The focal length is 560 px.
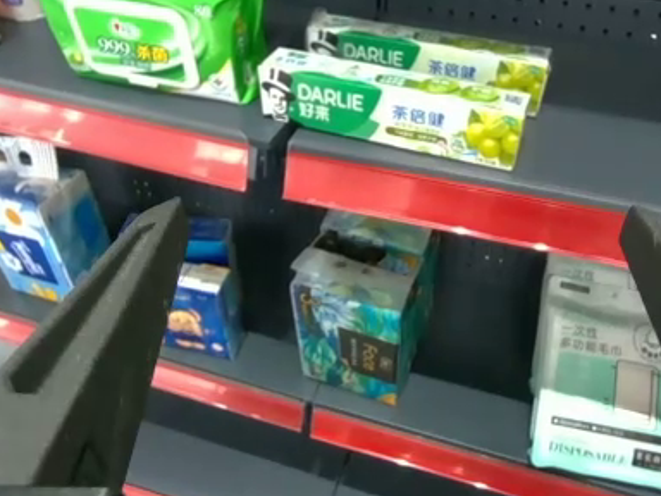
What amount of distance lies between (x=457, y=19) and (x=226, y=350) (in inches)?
19.09

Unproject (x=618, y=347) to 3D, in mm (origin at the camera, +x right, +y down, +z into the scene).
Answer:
(345, 119, 653)

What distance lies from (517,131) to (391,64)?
0.146 m

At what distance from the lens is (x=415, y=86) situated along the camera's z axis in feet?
1.392

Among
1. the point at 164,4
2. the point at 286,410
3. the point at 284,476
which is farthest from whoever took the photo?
the point at 284,476

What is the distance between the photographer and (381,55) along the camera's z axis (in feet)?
1.631

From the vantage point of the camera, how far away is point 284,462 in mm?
976

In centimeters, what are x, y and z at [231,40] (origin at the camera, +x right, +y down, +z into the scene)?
(-7.8, -16.4, 45.1)

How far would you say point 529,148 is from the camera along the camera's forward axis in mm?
447

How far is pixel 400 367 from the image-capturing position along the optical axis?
65.7 cm

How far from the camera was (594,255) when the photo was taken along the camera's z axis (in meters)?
0.404

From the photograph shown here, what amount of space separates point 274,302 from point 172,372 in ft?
0.533

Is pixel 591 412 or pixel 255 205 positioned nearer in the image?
pixel 591 412

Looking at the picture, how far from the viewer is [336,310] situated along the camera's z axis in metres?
0.617

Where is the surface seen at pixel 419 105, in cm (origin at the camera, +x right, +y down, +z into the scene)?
(6.7, -10.7, 42.3)

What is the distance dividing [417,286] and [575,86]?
0.880ft

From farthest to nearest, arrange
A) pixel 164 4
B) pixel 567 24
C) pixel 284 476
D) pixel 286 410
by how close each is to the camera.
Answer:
pixel 284 476
pixel 286 410
pixel 567 24
pixel 164 4

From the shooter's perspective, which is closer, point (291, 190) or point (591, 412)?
point (291, 190)

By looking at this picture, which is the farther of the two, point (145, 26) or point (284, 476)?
point (284, 476)

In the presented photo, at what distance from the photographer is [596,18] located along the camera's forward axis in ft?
1.867

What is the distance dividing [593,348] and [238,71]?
1.660ft

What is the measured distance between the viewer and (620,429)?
62.5 centimetres

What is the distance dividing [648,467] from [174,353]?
1.929ft
